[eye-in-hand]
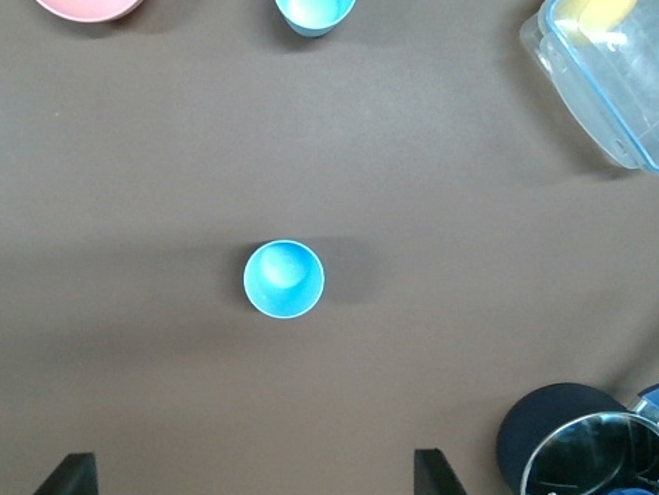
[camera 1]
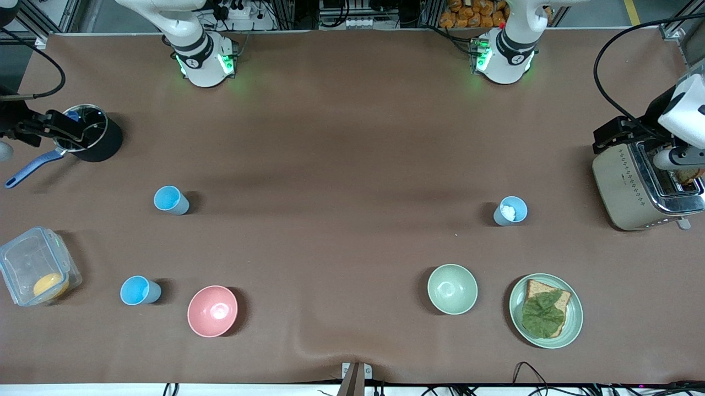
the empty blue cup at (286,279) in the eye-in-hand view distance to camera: 59.5 cm
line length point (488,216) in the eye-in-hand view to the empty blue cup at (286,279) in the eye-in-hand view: 23.2 cm
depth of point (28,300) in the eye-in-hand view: 58.6 cm
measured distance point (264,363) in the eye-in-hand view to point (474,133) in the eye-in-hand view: 34.4 cm
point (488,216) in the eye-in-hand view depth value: 60.3 cm
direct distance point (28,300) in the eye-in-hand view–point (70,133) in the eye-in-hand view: 19.5 cm
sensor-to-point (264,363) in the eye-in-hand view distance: 61.5 cm
